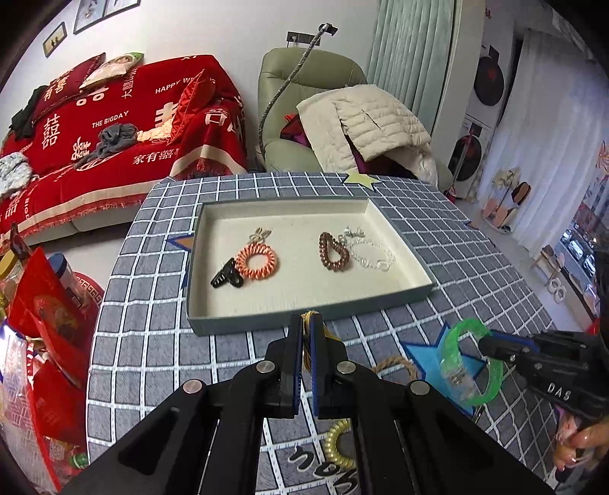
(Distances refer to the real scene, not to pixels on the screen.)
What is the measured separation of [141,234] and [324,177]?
1.320ft

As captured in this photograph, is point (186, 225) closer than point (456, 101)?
Yes

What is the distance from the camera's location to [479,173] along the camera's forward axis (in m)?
1.87

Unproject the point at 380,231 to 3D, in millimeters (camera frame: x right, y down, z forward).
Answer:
(124, -49, 384)

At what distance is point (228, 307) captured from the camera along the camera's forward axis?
24.6 centimetres

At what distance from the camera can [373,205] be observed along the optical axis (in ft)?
1.30

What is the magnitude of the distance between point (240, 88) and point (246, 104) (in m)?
0.13

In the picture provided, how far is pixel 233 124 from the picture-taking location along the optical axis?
2.698ft

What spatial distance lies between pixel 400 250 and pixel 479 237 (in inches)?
11.44

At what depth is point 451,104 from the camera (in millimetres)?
1026

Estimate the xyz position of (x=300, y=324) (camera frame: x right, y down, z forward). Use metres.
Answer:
(-0.003, 0.031, 0.111)

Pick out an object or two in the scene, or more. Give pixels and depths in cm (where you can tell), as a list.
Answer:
- yellow cord bracelet (309, 315)
- orange coil tie (257, 261)
- brown coil tie (333, 253)
- tray (247, 323): 21.7 cm
- clear bracelet (371, 255)
- yellow coil tie (332, 447)

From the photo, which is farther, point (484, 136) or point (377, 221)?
point (484, 136)

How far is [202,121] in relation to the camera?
743mm

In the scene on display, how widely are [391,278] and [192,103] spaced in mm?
1115

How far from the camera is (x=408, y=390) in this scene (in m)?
0.07

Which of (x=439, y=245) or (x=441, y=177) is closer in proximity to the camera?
(x=439, y=245)

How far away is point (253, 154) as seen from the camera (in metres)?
1.54
